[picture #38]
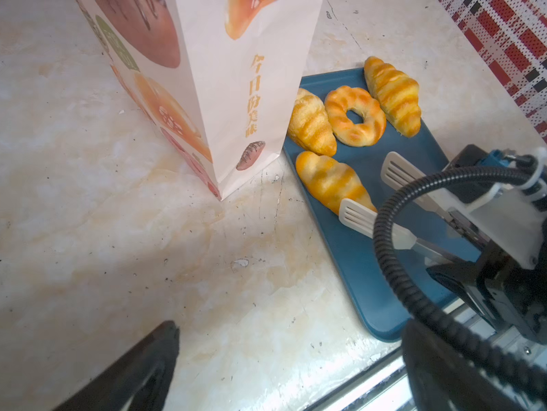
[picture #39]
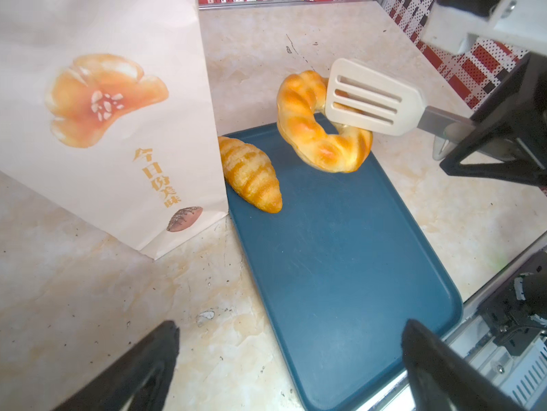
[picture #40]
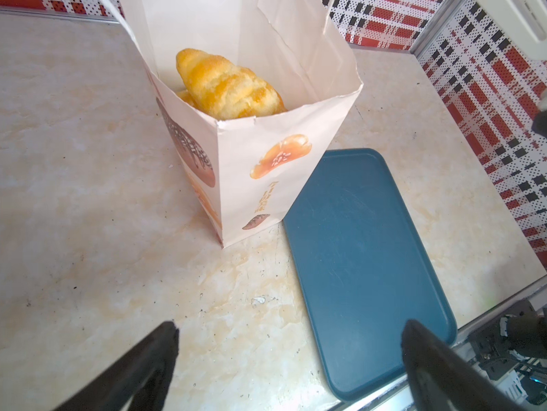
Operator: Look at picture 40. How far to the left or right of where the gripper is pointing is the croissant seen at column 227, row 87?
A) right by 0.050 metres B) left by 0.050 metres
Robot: B
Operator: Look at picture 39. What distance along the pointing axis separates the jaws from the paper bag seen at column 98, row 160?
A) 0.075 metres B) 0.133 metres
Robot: A
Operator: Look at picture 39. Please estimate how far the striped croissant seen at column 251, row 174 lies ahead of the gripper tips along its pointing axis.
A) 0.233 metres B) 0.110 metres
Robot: A
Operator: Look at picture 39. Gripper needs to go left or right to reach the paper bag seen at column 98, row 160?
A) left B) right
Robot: A
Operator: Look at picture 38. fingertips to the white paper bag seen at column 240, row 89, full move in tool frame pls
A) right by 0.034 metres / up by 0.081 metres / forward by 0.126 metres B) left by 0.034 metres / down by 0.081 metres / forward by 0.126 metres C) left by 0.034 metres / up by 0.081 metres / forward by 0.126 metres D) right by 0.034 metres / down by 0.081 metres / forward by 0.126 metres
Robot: C
